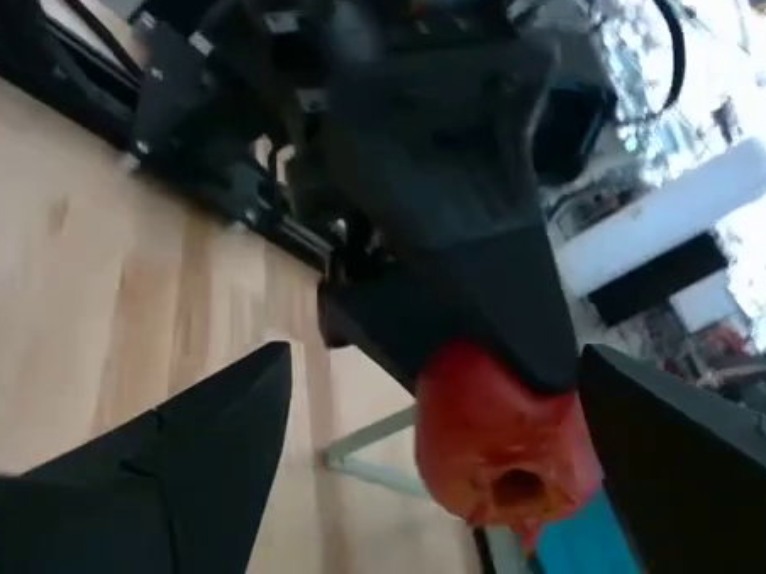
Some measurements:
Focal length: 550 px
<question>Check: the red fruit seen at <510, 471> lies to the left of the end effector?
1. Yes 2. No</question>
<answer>2.</answer>
